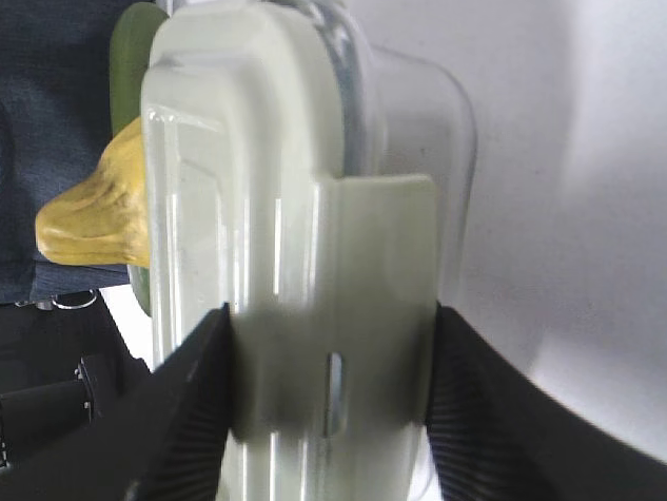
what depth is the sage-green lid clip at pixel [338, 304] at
9.0 cm.
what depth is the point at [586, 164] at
10.6 cm.
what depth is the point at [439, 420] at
10.3 cm.
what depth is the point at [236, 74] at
9.7 cm.
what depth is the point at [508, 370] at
8.9 cm.
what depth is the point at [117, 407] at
7.8 cm.
